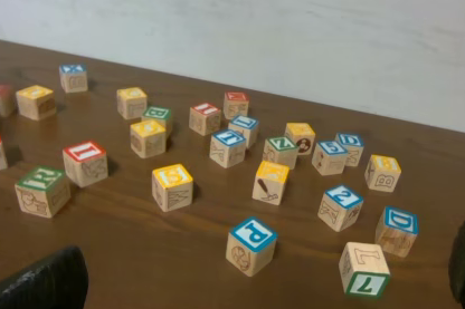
**Question:** Suppose the cube at column 364, row 273 and a cup placed at the exact middle of the image trade positions. Which way does the cube at column 364, row 273 travel, left or right?
**Answer:** Left

**Question:** With pixel x growing to the right, is the x of the cube at column 364, row 273 minus the x of the yellow block at column 173, row 175 negative or positive?
**Answer:** Positive

**Question:** From the camera's view, to which side is the gripper displaced from the yellow block at column 173, row 175, right or left?
**Answer:** Right

